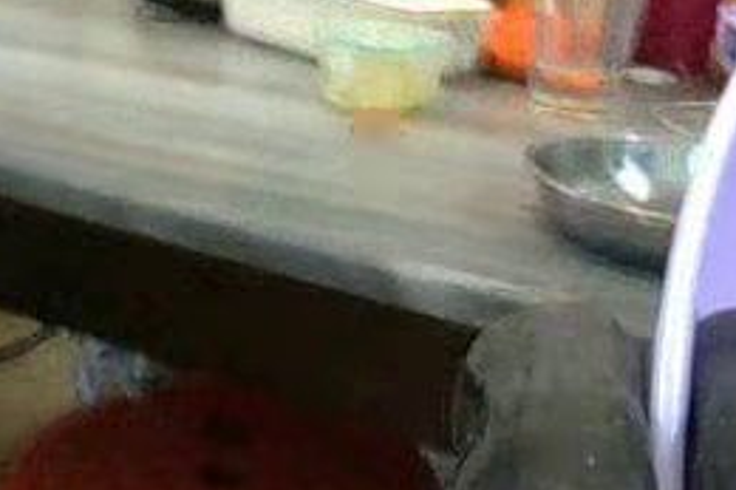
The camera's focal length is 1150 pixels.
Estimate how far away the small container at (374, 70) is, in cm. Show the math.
Physical span ≈ 7.9 cm
Opposite edges: (321, 70), (443, 70)
Apparent span = 443 - 321 = 122 px
Distance from the camera = focal length · physical span / apparent span = 1150 · 7.9 / 122 = 74.5 cm
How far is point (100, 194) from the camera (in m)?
0.502
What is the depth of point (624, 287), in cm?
47.6
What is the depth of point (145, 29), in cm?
87.5
